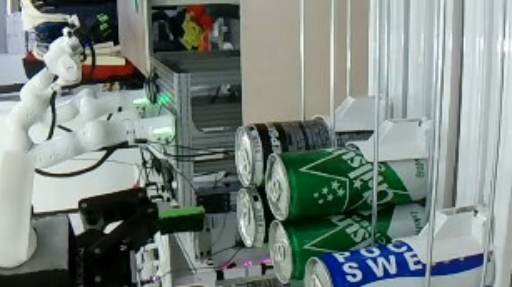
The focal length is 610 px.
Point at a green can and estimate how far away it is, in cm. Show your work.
Pixel: (324, 182)
Endpoints: (342, 146), (349, 211)
Apparent size = √((349 - 342)² + (211 - 146)²) = 65 px
Real size ≈ 5.2 cm
Depth = focal length · real size / apparent size = 610 · 5.2 / 65 = 48.8 cm
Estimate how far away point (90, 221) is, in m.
0.479
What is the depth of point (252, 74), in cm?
96.8
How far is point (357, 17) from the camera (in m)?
0.612
